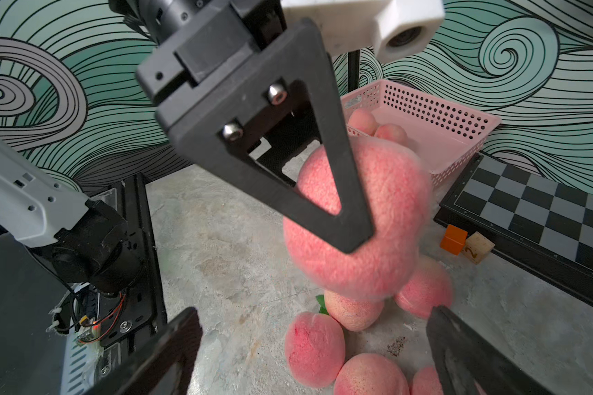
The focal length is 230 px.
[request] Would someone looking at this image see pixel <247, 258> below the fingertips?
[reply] No.
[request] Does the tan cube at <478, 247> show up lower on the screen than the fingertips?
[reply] No.
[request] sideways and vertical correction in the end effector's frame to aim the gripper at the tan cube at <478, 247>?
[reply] Move the gripper 25.5 cm to the right and 14.8 cm down.
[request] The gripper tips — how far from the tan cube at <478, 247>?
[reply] About 36.7 cm straight-line.
